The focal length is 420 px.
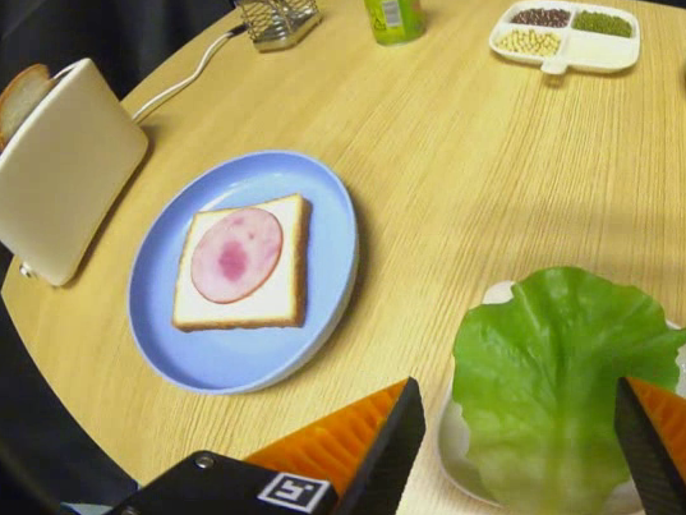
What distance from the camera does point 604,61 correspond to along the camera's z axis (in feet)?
0.979

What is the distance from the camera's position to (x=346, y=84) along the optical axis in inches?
16.64

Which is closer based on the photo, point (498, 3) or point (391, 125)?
point (391, 125)

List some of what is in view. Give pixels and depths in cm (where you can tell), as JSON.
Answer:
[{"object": "blue plate", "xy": [332, 235], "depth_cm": 29.8}, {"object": "green lettuce leaf", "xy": [555, 376], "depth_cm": 13.0}, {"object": "small wire basket", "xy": [275, 9]}, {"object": "cream toaster", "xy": [61, 170]}]

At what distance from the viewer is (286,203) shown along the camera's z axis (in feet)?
1.035

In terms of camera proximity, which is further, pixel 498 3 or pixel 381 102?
pixel 498 3

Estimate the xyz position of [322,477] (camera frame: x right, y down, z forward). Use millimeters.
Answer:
(-12, 62, 93)

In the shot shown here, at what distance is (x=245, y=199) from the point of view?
0.354m

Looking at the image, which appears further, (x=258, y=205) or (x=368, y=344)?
(x=258, y=205)

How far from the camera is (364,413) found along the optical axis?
4.97 inches

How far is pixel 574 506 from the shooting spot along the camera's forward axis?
11.2 cm

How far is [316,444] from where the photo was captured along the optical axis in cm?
11.1

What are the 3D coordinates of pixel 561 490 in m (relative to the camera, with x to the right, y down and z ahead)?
(0.066, 0.100, 0.115)

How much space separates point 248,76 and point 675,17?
583 mm

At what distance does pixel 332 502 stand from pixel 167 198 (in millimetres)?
423

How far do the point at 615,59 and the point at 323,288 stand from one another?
13.97 inches

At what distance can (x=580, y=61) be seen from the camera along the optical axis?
303mm

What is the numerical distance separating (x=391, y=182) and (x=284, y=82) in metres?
0.255
